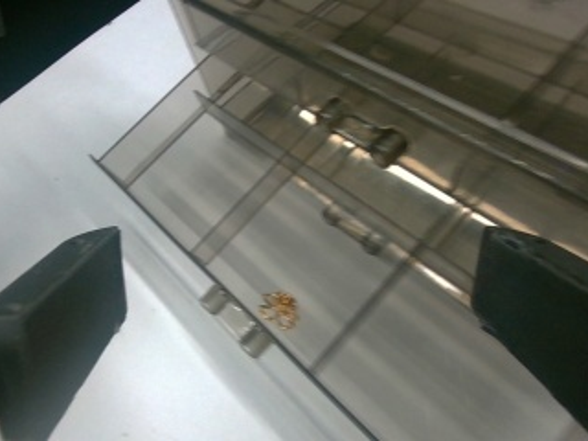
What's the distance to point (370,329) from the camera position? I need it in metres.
roughly 0.195m
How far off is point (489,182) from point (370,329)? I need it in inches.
roughly 3.9in
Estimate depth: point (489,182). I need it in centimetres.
roughly 12.2cm
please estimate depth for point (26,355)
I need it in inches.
roughly 2.3in
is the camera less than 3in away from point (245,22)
no
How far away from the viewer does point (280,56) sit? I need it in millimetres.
roughly 152mm
